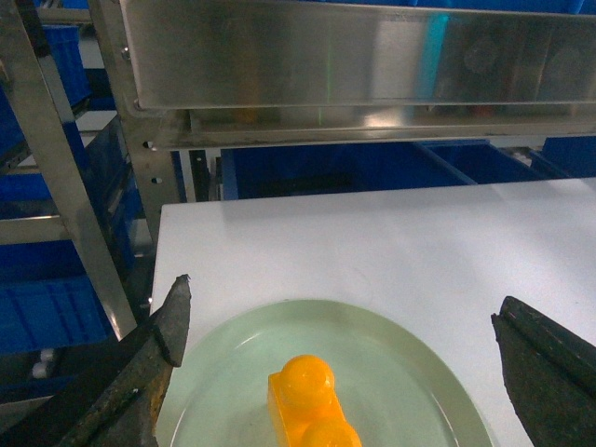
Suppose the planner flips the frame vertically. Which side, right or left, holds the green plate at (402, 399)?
right
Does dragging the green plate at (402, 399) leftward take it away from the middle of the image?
no
